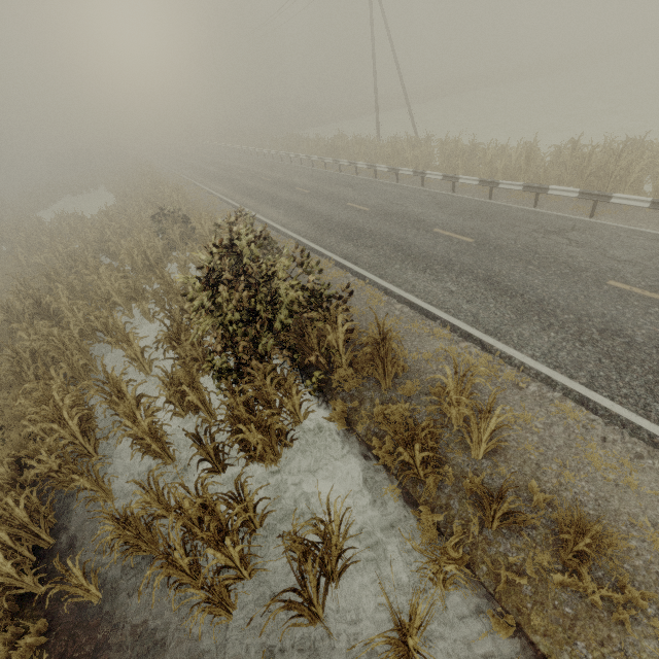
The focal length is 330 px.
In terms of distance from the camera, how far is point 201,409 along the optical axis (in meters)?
7.35

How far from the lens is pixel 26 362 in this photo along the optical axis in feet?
30.7

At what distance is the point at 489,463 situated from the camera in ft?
18.5

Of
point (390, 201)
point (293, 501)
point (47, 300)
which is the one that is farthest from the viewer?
point (390, 201)

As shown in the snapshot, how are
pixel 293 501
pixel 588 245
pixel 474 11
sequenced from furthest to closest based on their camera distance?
pixel 474 11, pixel 588 245, pixel 293 501

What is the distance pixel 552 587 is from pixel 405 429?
2937 millimetres

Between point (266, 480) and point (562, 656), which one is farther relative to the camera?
point (266, 480)

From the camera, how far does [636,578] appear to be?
4180 mm

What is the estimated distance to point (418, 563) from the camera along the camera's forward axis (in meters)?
5.03

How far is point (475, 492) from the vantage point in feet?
17.5

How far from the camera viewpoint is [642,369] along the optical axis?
6270 mm

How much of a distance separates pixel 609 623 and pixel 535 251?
8.99 m

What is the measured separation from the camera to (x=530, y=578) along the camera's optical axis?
4.41m

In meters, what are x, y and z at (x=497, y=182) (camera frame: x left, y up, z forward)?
(-6.93, 6.04, 13.55)

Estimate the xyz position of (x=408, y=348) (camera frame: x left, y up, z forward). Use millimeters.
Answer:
(-1955, -473, 8180)

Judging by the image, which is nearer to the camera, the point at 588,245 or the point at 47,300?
the point at 588,245

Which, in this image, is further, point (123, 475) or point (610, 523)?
point (123, 475)

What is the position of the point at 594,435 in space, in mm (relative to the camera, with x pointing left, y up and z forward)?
(-4567, -1818, 5676)

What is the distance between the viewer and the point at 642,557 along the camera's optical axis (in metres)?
4.32
